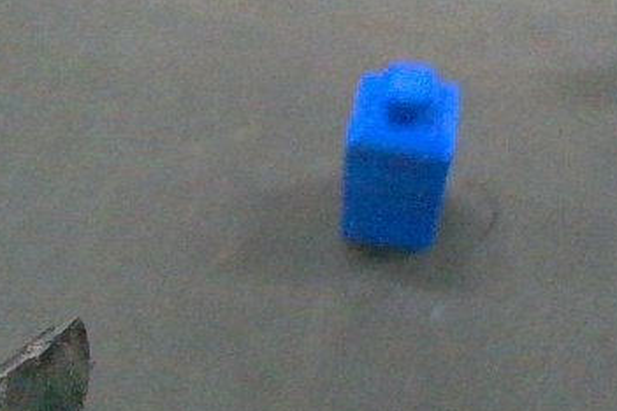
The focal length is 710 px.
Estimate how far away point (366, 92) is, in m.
0.310
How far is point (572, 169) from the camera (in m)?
0.383
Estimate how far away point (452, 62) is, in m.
0.441
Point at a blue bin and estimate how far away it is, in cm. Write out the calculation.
Position in the image: (403, 123)
Opposite edges: (347, 145), (450, 162)
Size in pixels = √((450 - 347)² + (162 - 145)²) = 104 px
Physical size ≈ 4.3 cm
Depth = focal length × physical size / size in pixels = 710 × 4.3 / 104 = 29.4 cm
